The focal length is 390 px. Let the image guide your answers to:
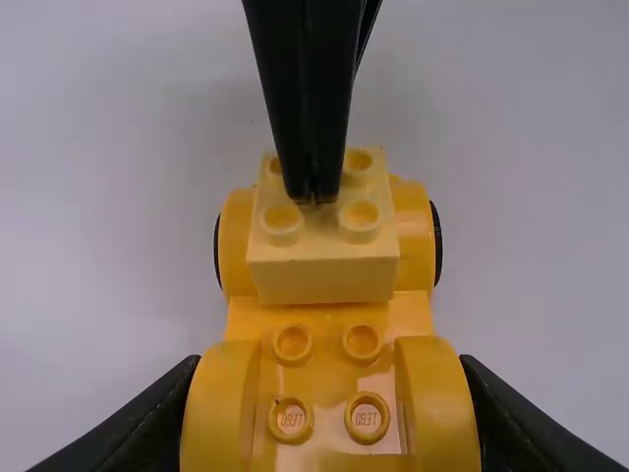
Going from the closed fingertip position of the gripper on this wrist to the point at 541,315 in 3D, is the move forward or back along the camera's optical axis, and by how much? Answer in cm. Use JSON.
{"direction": "forward", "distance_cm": 1.8}

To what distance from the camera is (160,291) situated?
0.412 ft

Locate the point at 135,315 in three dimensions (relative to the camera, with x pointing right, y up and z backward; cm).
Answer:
(-6.0, -2.4, -12.1)

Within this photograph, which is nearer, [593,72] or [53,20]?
[593,72]

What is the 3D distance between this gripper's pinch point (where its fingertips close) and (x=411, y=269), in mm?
35

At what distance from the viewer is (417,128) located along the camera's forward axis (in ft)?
0.535

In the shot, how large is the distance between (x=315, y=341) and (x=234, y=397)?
1.00 inches

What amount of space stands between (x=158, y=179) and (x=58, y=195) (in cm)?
4.1

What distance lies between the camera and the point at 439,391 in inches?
2.92

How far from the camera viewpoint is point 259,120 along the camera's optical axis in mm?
173

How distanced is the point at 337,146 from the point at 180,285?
0.081 m

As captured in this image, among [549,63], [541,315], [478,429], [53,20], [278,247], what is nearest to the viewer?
[478,429]

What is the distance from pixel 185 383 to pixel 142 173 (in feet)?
0.354

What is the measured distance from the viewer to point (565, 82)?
17.6cm

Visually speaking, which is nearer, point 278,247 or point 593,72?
point 278,247

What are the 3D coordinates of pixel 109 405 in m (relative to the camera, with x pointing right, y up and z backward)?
(-0.059, -0.046, -0.106)

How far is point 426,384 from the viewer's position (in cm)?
7.5

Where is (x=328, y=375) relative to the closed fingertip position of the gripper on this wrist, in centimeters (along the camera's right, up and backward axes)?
(0.1, 0.3, 0.5)

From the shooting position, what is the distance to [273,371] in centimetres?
9.0

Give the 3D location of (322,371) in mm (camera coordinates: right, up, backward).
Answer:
(0, -31, -90)

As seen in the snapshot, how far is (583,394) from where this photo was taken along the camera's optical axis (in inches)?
3.93

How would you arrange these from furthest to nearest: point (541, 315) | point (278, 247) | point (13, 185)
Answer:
point (13, 185) > point (541, 315) > point (278, 247)

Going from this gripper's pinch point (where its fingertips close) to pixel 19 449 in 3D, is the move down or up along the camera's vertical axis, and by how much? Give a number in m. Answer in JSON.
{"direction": "down", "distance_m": 0.021}

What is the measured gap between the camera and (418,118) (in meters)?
0.167

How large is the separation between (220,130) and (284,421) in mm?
129

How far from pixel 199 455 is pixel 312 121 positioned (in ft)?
0.207

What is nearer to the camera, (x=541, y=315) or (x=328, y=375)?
(x=328, y=375)
